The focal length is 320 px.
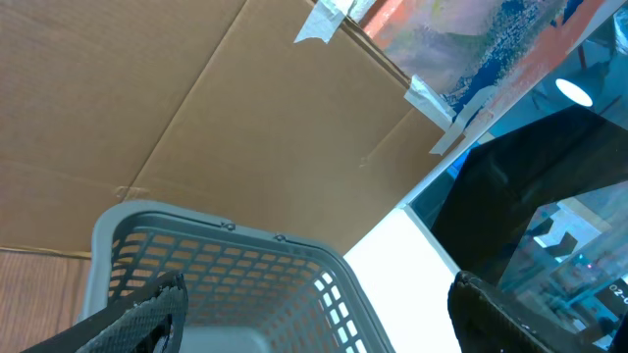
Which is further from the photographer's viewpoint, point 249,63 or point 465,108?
point 465,108

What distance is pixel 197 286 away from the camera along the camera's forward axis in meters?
0.51

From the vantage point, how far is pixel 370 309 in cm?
54.5

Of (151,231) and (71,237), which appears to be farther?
(71,237)

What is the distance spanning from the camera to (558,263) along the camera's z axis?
622 millimetres

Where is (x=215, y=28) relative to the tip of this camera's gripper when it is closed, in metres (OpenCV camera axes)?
(-0.128, -0.223, 0.310)

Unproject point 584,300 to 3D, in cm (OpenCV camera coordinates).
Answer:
(49.4, 22.8, 58.1)

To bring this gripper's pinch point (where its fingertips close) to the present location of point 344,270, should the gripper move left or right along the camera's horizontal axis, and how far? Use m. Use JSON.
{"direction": "right", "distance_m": 0.054}

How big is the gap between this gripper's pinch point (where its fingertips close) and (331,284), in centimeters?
52.8

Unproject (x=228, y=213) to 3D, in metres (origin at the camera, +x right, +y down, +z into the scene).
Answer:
(-0.174, 0.072, 0.628)

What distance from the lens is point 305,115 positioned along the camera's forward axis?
54.5 centimetres

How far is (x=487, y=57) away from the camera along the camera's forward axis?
0.63 meters

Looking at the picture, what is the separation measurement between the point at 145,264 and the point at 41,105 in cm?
23.6

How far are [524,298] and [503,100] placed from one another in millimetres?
437

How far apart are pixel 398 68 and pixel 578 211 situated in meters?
0.46

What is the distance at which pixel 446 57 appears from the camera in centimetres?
58.8

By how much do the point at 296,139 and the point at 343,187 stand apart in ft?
0.64

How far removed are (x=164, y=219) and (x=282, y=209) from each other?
0.31m

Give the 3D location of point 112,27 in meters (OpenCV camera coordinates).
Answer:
(-0.236, -0.172, 0.364)

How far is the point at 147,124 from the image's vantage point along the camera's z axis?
45.2 cm

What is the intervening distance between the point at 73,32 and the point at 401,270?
0.78 metres

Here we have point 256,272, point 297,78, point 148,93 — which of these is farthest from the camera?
point 256,272

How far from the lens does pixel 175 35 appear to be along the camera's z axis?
39.3cm

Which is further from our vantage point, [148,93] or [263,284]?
[263,284]

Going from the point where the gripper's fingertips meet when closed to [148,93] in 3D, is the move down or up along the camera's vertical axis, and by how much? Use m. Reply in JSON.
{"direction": "up", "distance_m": 0.146}

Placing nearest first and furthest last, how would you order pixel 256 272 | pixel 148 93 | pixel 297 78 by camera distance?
pixel 148 93 → pixel 297 78 → pixel 256 272

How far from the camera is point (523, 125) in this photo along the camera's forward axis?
0.74 meters
